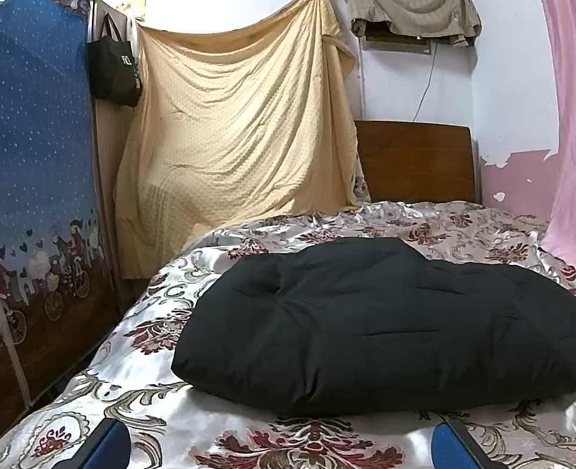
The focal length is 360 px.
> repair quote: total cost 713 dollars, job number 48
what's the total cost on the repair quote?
713 dollars
> Camera-wise, the yellow sheet at (240,120) or the wooden headboard at (417,161), which is closer?
The yellow sheet sits closer.
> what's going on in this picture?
a puffy black item is lying on a bed with a floral cover in a room with cloths hung up and paint peeling off the wall.
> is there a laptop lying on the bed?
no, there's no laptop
> Can you tell how far the black quilted garment at (399,327) is from the camera? (Unit: metres)
About 0.32 m.
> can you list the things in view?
there's a bed with a patterned cover, a puffy black item, a wooden headboard, a yellowish hanging cloth, a black bag, a blue patterned cloth and some pink fabric.
